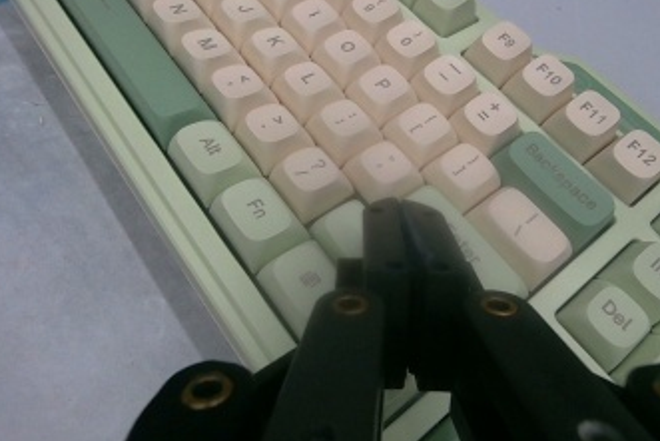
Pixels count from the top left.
To turn away from the wide green key at [539, 170], should the wrist camera pan right or left? Left
Where would you grab the wide green key at [539, 170], its right or left side, to pull it in toward the middle of the image? Left
